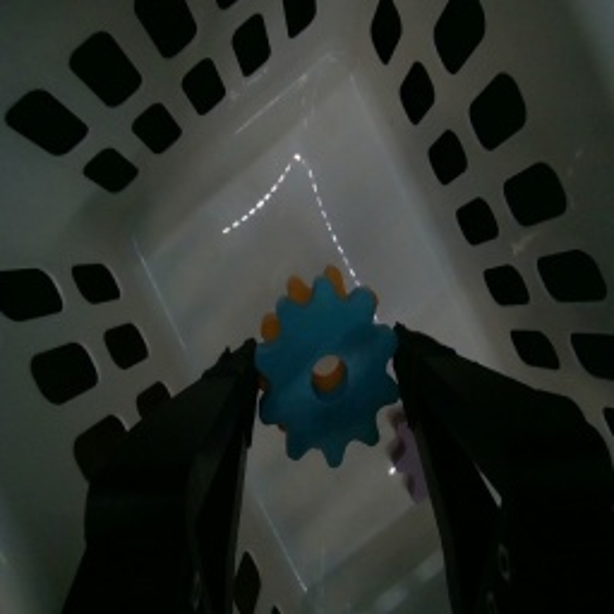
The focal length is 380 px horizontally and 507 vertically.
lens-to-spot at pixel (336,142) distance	204 millimeters
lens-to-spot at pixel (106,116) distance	146 millimeters
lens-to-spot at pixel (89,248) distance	176 millimeters
